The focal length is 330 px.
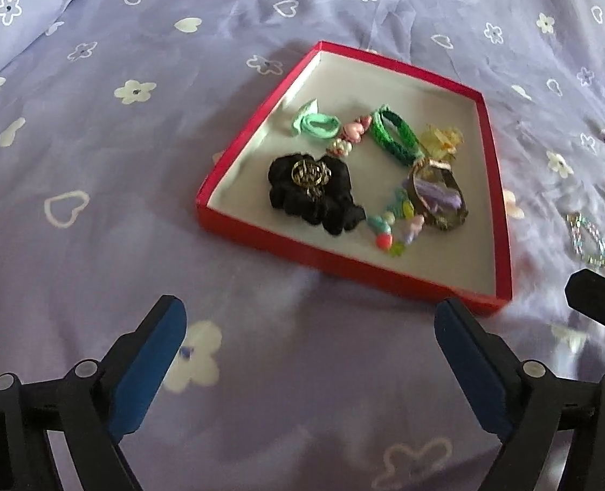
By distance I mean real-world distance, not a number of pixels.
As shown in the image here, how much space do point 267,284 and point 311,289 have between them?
0.027m

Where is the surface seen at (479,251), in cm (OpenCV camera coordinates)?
(13.6, 0.7, 23.2)

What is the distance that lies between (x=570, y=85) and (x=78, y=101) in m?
0.783

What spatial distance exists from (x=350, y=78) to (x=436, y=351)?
313 millimetres

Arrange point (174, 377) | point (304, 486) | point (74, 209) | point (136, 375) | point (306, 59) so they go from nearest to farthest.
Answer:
point (136, 375)
point (304, 486)
point (174, 377)
point (74, 209)
point (306, 59)

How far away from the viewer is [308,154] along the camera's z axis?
250mm

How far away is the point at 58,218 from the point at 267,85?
23.2 centimetres

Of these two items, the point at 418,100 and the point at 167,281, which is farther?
the point at 418,100

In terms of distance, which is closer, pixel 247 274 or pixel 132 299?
pixel 132 299

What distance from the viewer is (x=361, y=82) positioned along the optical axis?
34.8 centimetres

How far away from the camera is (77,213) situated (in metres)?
0.196

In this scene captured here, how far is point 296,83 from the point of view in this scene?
31.6 cm

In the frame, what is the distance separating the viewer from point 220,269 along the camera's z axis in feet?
0.643

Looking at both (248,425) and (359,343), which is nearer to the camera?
(248,425)

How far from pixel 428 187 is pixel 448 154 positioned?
5.8 centimetres

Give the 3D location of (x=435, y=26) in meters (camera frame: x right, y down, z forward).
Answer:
(0.215, -0.348, 0.418)

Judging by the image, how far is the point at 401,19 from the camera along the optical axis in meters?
0.412

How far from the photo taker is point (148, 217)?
207 mm

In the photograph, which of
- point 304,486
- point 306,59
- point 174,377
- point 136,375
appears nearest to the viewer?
point 136,375

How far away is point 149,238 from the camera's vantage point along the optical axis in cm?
19.8

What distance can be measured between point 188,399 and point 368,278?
0.405 ft

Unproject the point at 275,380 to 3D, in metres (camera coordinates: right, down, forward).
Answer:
(-0.014, 0.069, 0.159)

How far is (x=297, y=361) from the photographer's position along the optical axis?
0.169 metres
